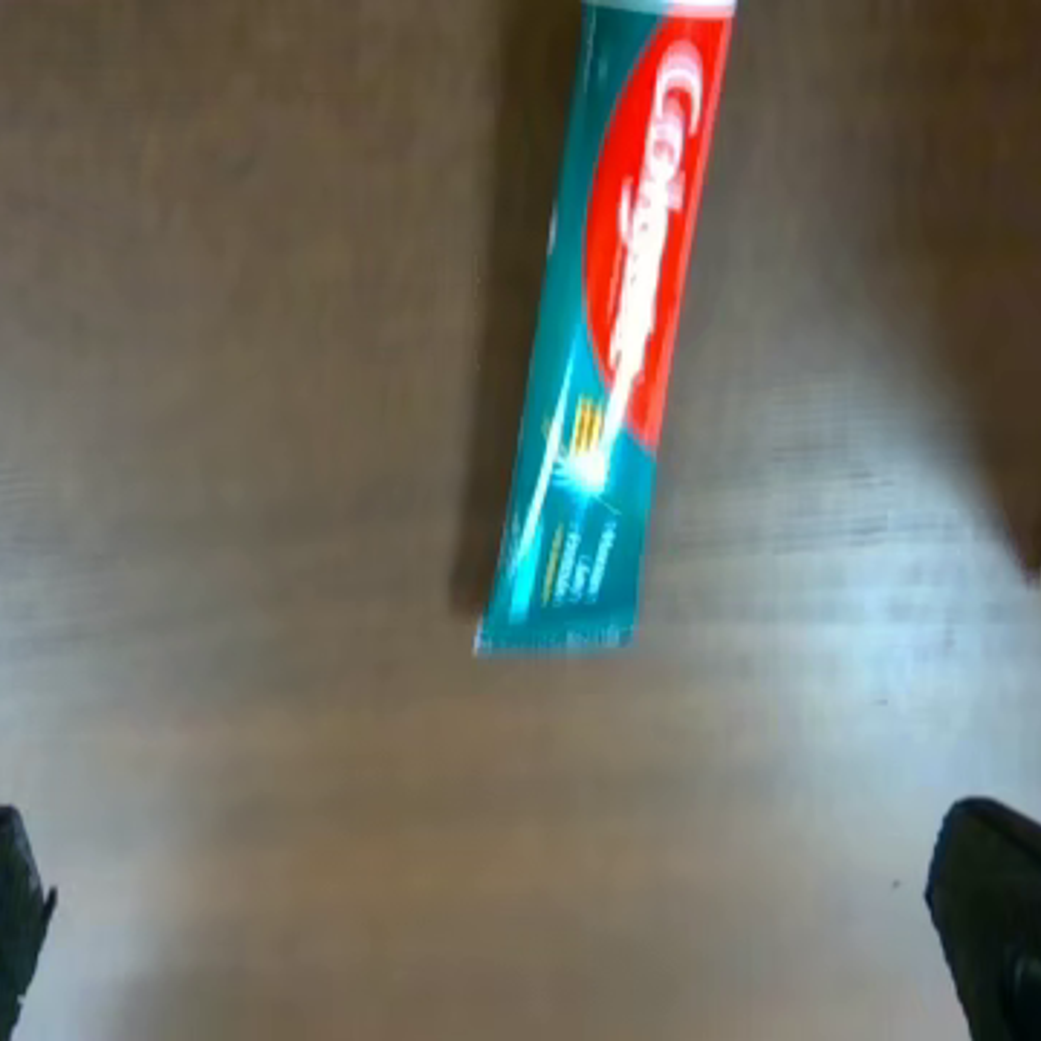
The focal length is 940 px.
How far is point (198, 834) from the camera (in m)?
0.231
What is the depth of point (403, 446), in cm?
18.0
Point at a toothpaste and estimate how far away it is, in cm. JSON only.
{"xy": [652, 53], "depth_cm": 12.7}
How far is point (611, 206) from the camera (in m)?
0.140
